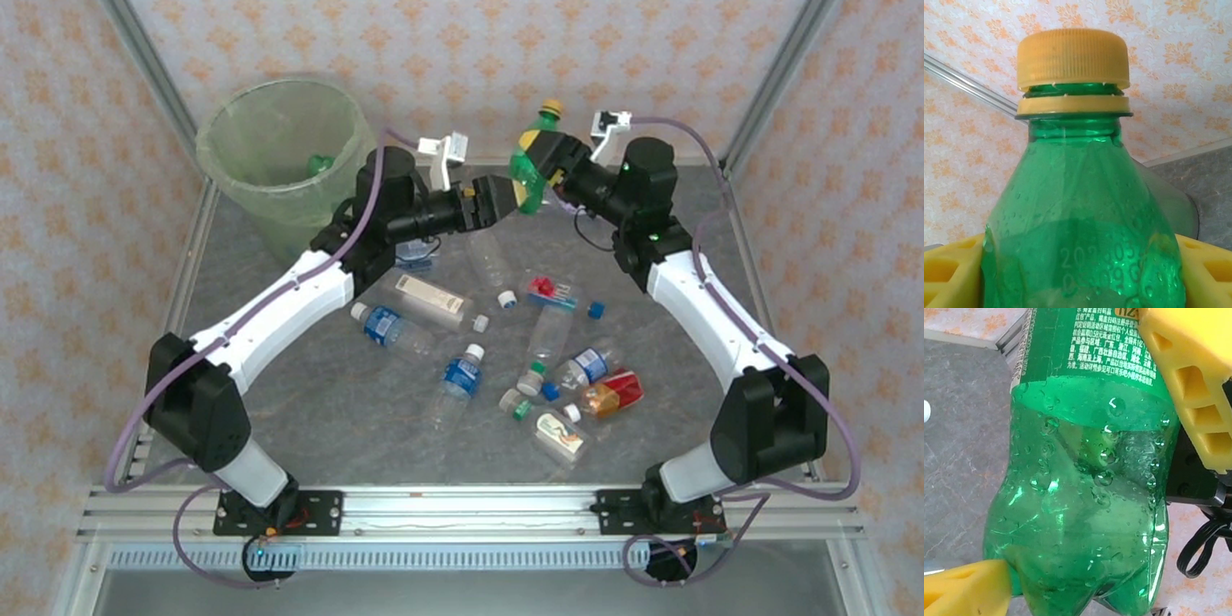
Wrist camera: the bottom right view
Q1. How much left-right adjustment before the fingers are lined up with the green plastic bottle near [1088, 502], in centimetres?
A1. Should be 1.1 centimetres to the left.

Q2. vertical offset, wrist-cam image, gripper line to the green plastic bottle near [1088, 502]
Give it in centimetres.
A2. Offset is 2.2 centimetres up.

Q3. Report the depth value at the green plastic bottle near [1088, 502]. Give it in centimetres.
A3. 8.7 centimetres, roughly.

